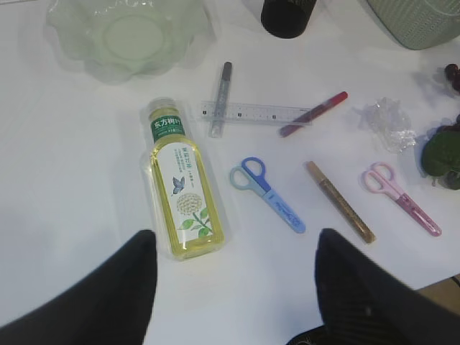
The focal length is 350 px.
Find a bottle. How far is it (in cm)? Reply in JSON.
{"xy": [195, 233], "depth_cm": 37.8}
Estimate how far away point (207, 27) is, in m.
0.58
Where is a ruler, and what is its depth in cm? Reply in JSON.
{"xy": [238, 113], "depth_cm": 51.1}
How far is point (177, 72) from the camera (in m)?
0.53
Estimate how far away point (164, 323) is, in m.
0.40
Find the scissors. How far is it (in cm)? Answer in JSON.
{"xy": [257, 185], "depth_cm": 46.8}
